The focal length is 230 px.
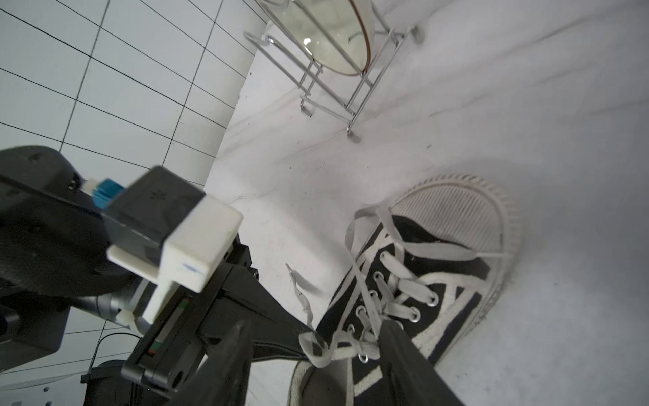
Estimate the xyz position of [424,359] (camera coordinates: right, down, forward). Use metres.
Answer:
(0.032, 0.043, 0.067)

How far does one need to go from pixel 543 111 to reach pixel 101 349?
0.97 m

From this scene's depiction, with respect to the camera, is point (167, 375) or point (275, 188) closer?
point (167, 375)

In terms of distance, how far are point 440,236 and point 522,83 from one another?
0.447ft

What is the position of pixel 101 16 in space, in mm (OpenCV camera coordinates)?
(-399, -325, 422)

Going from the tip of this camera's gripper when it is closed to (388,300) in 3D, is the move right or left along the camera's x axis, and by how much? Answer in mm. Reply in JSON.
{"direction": "right", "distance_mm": 53}

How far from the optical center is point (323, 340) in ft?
0.26

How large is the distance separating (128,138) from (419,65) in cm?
58.9

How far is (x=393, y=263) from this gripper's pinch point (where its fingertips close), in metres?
0.10

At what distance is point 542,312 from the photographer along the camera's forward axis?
0.14 metres

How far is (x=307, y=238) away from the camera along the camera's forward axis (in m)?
0.30

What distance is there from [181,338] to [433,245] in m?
0.17

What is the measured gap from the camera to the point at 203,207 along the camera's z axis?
0.09m

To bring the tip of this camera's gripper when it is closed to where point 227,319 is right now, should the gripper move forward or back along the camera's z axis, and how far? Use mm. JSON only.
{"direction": "forward", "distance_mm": 48}

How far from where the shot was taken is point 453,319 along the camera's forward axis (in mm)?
138

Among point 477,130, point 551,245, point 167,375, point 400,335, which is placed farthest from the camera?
point 477,130

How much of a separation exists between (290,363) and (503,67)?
0.35 metres

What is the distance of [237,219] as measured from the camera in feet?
0.31

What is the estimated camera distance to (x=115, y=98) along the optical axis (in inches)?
18.52

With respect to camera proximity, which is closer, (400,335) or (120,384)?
(400,335)

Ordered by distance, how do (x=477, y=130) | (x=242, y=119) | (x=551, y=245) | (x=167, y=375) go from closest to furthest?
(x=167, y=375) < (x=551, y=245) < (x=477, y=130) < (x=242, y=119)

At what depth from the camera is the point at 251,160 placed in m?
0.46

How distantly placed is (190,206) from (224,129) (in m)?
0.60

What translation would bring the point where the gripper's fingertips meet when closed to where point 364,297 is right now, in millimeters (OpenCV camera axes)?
(35, 14, 71)

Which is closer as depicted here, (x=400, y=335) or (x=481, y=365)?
(x=400, y=335)

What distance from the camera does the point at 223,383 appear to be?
6.4cm

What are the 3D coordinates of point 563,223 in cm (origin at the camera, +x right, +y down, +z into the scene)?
(16.1, 1.3, 14.7)
